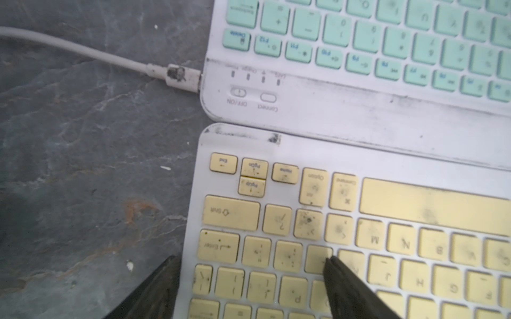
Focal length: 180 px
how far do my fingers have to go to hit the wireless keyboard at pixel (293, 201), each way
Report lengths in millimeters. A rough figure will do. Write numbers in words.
Twenty-one millimetres right, twenty-eight millimetres up, thirteen millimetres forward
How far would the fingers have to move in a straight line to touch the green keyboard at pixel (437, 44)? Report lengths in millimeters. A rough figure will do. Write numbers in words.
One hundred forty-eight millimetres
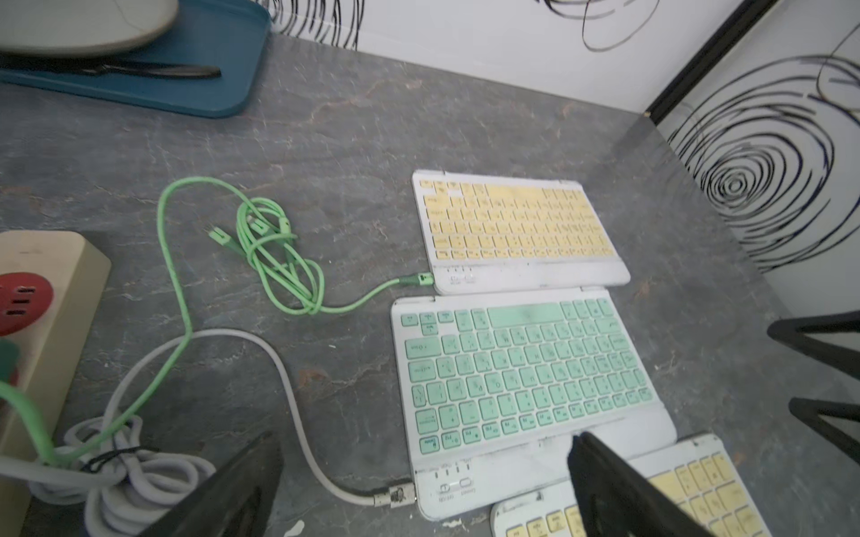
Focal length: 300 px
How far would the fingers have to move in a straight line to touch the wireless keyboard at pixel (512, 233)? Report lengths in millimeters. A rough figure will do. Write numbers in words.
Two hundred seventy-two millimetres
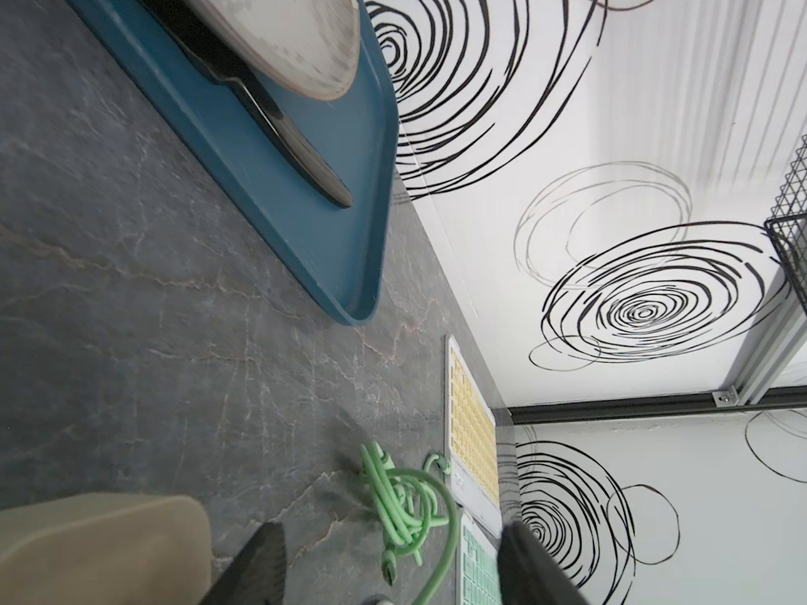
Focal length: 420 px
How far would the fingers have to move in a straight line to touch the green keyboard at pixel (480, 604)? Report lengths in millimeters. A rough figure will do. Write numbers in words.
Three hundred seventy-eight millimetres
